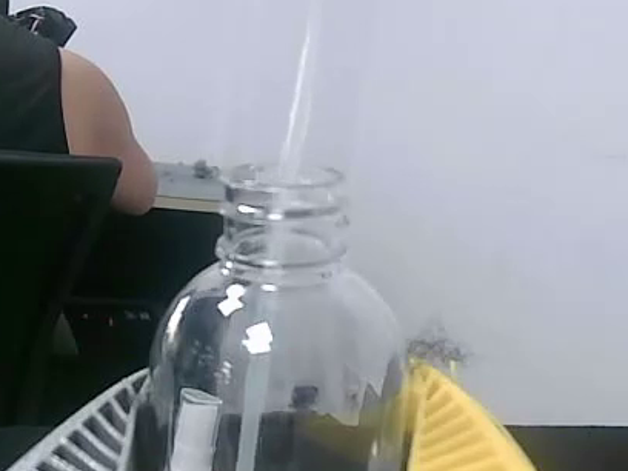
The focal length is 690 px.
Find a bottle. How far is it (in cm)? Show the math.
Location: (279, 333)
Edge pixels: (148, 401), (402, 398)
Apparent span = √((402 - 148)² + (401 - 398)²) = 254 px
Physical span ≈ 4.1 cm
Depth = focal length × physical span / apparent span = 690 × 4.1 / 254 = 11.1 cm
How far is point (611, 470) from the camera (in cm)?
53.8
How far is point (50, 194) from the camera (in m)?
0.633
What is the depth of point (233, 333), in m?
0.105
